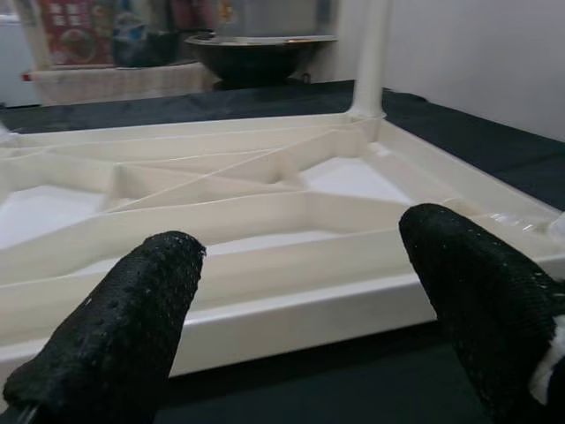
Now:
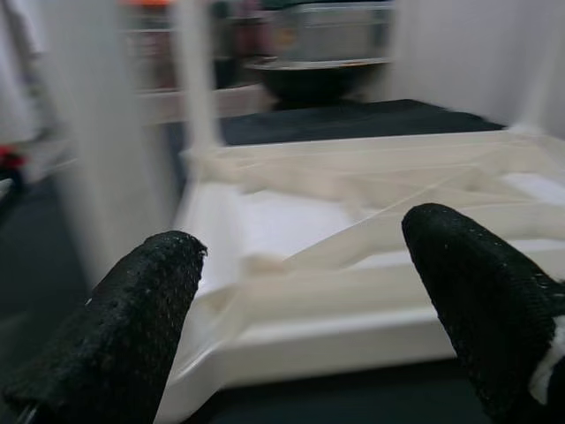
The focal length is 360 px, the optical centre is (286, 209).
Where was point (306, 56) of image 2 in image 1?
[247, 32]
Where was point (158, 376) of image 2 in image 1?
on the gripper
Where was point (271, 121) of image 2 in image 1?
[206, 102]
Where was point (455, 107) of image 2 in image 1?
[399, 88]
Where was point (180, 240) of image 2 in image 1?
on the gripper
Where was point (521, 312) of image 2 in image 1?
on the gripper
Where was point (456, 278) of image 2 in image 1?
on the gripper
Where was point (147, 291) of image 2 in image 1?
on the gripper
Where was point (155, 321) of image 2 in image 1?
on the gripper
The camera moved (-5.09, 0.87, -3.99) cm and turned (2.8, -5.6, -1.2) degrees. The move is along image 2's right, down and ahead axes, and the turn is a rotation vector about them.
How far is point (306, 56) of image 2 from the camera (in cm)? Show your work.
Same point in image 1: (247, 32)
Lens distortion: small
With the camera's turn undone = (247, 32) rotated by (-2.8, 5.6, 1.2) degrees = (286, 54)
Parallax in x = 286 - 306 = -20 px
Pixels from centre = 286 - 286 = 0 px
Depth = (focal length * move right - pixels from centre * move ahead) / parallax = (360 * (-5.09) - 0 * (-3.99)) / (-20) = (-1832.4 - 0) / (-20) = -1832.4 / (-20) = 91.6 cm
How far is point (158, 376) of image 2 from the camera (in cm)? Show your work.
Same point in image 1: it moves with the camera, so can't triangulate
Estimated depth ~ 7.2 cm
